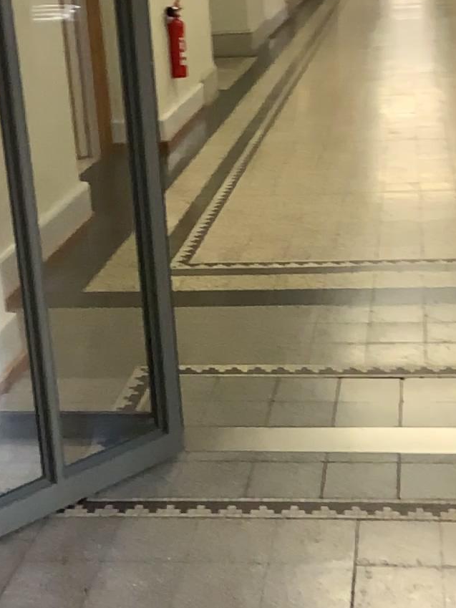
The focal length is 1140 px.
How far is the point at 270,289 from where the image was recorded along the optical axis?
4.52 metres

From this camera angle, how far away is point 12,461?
3.16 m

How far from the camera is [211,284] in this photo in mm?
4590

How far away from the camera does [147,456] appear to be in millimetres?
3170

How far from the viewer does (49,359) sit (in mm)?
2958

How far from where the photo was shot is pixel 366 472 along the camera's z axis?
3090mm

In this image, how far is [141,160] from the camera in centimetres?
294

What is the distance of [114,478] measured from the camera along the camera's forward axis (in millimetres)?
3085

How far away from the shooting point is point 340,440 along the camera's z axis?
328 centimetres
